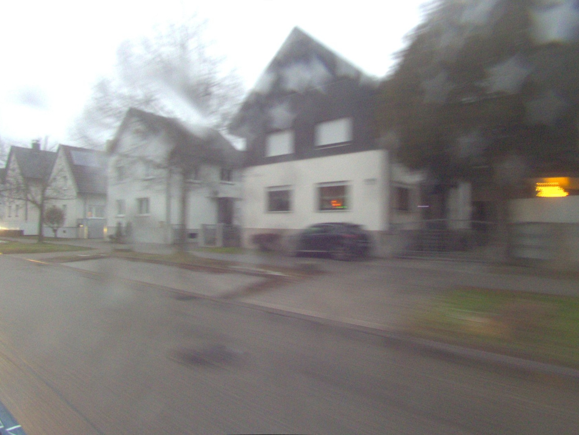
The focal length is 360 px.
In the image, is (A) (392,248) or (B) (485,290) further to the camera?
(A) (392,248)

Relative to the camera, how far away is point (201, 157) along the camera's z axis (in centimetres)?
1271

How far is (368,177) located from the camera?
15539 mm

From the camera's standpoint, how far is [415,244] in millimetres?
17762

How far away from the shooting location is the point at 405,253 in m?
14.6

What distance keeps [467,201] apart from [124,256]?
707 inches

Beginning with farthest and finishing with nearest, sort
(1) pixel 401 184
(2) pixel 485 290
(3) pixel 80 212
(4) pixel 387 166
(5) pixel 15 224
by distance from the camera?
(5) pixel 15 224
(3) pixel 80 212
(1) pixel 401 184
(4) pixel 387 166
(2) pixel 485 290

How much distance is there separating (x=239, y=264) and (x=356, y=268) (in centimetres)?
443

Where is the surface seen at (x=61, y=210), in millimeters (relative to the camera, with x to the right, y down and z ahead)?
(-23102, -720, 35424)

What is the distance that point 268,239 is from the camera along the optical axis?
1717cm

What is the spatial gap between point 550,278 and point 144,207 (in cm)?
2442

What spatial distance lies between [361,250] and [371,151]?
4.39 m

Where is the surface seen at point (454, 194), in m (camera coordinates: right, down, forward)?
(8.19, -1.11, 18.44)

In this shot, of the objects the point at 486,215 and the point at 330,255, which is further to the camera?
the point at 486,215

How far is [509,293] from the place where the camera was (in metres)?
7.78

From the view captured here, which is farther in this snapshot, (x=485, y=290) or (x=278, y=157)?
(x=278, y=157)

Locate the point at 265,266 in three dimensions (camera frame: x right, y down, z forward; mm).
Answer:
(-894, 1709, 12931)

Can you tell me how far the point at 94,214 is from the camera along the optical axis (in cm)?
3535

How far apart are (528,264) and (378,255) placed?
510 centimetres

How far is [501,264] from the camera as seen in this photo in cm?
1157

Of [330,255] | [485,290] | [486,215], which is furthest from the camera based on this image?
[486,215]

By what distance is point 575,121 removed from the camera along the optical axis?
11.2 meters

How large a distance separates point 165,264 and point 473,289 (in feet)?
32.8
